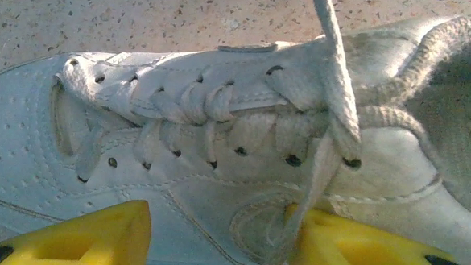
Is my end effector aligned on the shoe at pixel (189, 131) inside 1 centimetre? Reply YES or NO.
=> NO.
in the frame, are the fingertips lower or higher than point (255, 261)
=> Higher.
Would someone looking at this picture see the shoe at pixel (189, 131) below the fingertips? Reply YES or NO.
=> NO.
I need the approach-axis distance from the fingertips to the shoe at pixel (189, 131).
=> 0.8 centimetres.
